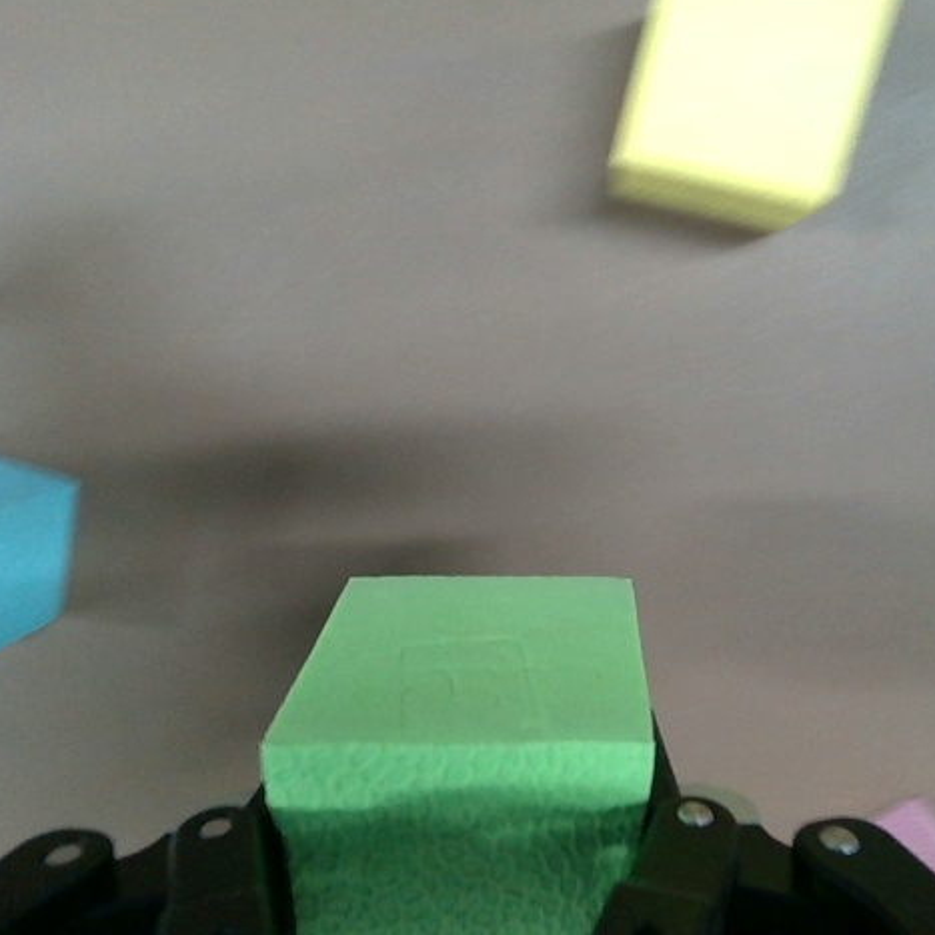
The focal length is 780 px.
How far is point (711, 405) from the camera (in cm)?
28.5
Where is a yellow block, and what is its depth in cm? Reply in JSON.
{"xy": [757, 65], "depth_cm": 21.2}
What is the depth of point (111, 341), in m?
0.304
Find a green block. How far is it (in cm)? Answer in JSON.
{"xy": [459, 743], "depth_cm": 11.0}
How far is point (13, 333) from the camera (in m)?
0.307
